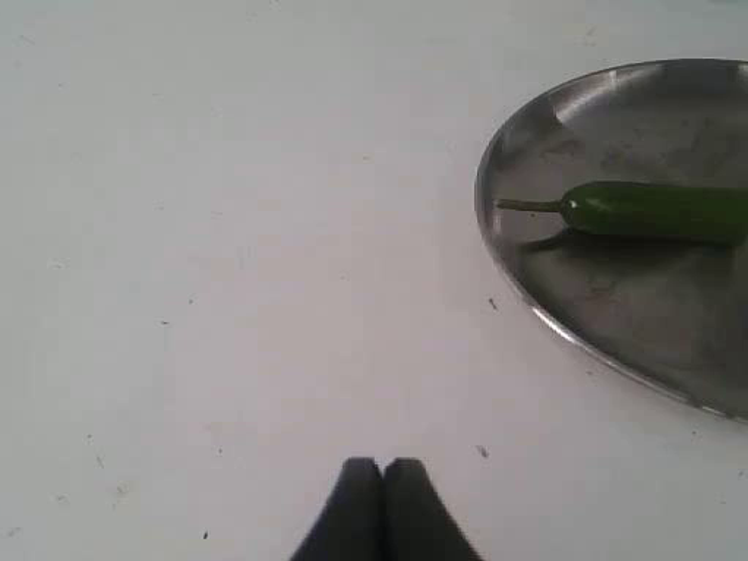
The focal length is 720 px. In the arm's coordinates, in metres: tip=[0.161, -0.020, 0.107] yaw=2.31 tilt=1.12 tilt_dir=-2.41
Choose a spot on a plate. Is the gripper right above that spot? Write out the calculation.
Plate: at (734, 330)
Going straight down, the gripper lands: below the picture
Gap right in the picture ≈ 0.146 m
Gap up in the picture ≈ 0.141 m
Picture right, in the arm's axes = (cos(yaw), sin(yaw)) = (cos(2.31), sin(2.31)) = (-0.674, 0.739)
Picture up, in the arm's axes = (-sin(yaw), cos(yaw)) = (-0.739, -0.674)
Move = gap right × picture right + gap up × picture up = 0.146 × (-0.674, 0.739) + 0.141 × (-0.739, -0.674) = (-0.203, 0.013) m
Target = tip + move = (0.161, -0.020) + (-0.203, 0.013) = (-0.042, -0.007) m
Distance to move = √((-0.203)² + 0.013²) = 0.203 m
Lined up (within 0.02 m)? 0.203 ≥ 0.02, so no
